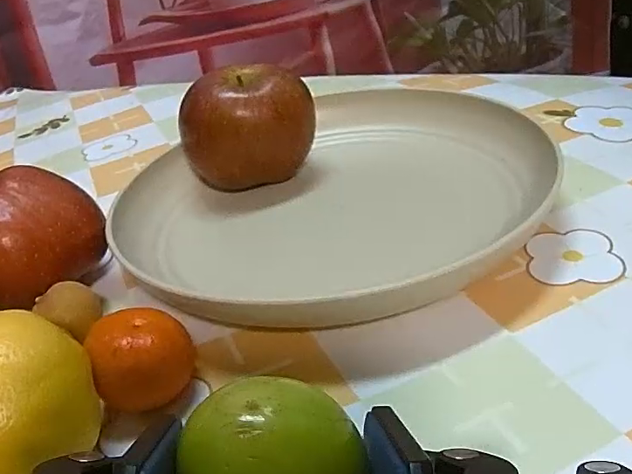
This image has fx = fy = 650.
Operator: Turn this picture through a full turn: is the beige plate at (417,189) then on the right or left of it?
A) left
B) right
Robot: B)
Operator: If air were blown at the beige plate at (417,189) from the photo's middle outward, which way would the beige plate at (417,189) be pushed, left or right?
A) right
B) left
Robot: A)
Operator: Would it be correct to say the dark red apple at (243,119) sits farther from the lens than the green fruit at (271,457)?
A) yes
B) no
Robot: A)
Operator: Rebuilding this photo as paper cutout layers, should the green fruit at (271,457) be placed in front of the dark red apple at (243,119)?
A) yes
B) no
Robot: A)
